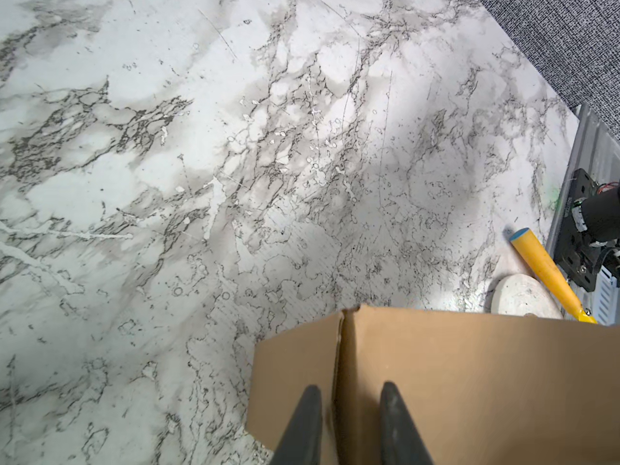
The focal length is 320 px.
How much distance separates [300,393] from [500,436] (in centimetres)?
7.1

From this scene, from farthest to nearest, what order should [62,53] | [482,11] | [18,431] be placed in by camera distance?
[482,11] → [62,53] → [18,431]

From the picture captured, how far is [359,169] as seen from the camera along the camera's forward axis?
321mm

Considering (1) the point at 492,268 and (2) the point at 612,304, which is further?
(2) the point at 612,304

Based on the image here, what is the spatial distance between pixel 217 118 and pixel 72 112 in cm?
9.6

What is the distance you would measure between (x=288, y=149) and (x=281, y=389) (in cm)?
19.8

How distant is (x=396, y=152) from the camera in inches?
13.65

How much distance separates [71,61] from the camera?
254mm

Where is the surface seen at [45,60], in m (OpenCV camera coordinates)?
(-0.184, -0.114, 0.248)

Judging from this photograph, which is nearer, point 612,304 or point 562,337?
point 562,337

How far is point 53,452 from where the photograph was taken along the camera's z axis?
191 mm

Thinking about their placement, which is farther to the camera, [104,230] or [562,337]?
[104,230]

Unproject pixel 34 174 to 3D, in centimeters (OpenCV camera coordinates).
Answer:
(-17.1, -3.5, 22.5)

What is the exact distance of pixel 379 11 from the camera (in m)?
0.41

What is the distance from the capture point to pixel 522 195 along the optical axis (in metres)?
0.41

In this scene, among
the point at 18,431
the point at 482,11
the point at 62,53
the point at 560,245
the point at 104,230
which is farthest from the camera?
the point at 482,11

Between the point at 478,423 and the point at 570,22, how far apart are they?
0.73 metres

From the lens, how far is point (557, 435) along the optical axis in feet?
0.35

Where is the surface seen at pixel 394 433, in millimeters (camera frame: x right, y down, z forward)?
(20, 42, 73)

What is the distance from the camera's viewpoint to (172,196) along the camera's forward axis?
0.820 ft

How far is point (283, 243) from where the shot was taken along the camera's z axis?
0.883 ft

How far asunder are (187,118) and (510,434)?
279mm

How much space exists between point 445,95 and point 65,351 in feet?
1.47
